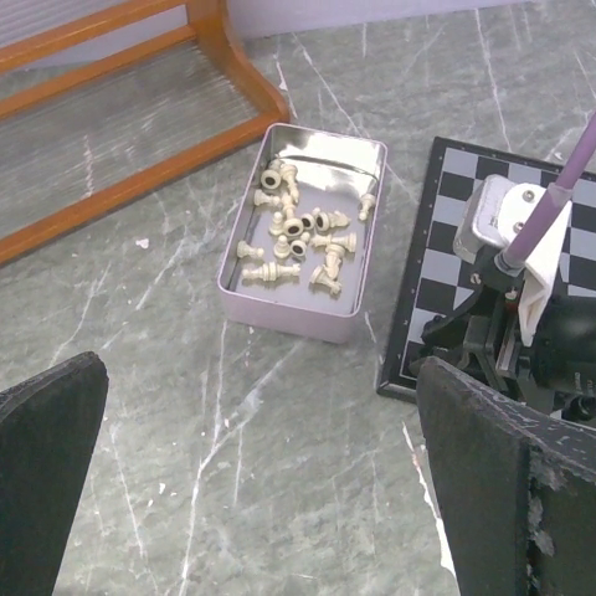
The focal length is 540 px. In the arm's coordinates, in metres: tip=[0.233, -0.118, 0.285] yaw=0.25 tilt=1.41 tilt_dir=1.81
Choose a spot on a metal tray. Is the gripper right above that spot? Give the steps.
Metal tray: at (320, 164)
Spot straight below the gripper: (260, 513)
Error right in the image ≈ 0.052 m
Error up in the image ≈ 0.329 m
Image right, in the arm's axes = (cos(yaw), sin(yaw)) = (cos(0.25), sin(0.25)) = (0.969, 0.247)
Image up, in the arm's axes = (-sin(yaw), cos(yaw)) = (-0.247, 0.969)
Move = error right · image right + error up · image up = 0.052 · (0.969, 0.247) + 0.329 · (-0.247, 0.969) = (-0.031, 0.332) m
Goal = tip + move = (0.233, -0.118) + (-0.031, 0.332) = (0.202, 0.214) m
Length of the move = √((-0.031)² + 0.332²) = 0.333 m
Lined up (within 0.02 m)? 0.333 ≥ 0.02, so no
